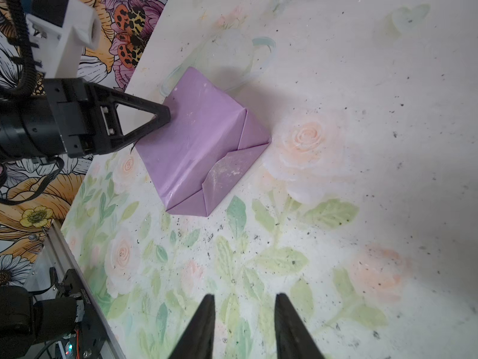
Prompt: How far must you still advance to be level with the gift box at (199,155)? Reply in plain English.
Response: The remaining forward travel before the fingers are even with the gift box is 147 mm.

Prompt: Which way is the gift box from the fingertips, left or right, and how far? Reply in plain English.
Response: With respect to the gripper tips, the lateral displacement of the gift box is 46 mm to the left.

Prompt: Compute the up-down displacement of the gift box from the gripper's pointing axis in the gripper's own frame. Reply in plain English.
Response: In the wrist view, the vertical jog that puts the tool tip in line with the gift box is 21 mm up.

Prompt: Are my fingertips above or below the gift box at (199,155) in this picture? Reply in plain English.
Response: In the picture, the fingertips are below the gift box at (199,155).

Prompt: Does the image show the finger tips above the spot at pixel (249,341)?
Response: Yes.

